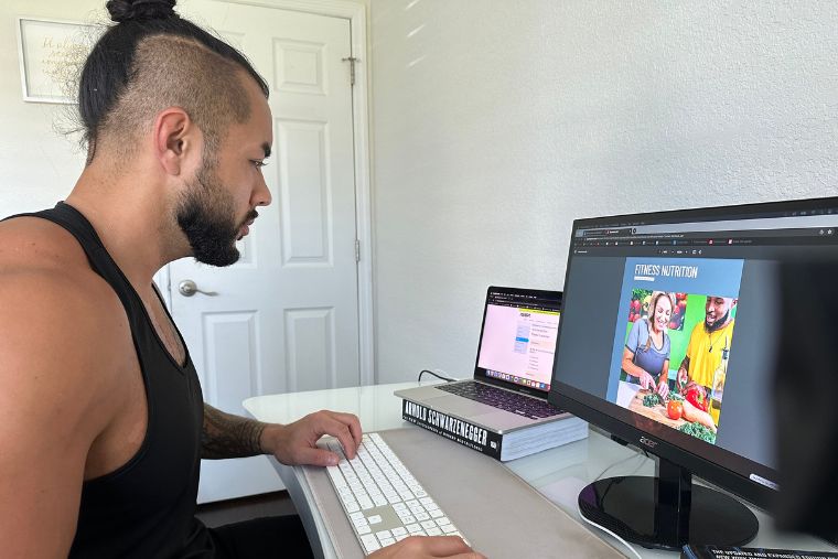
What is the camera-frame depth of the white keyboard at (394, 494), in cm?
73.2
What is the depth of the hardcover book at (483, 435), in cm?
93.8
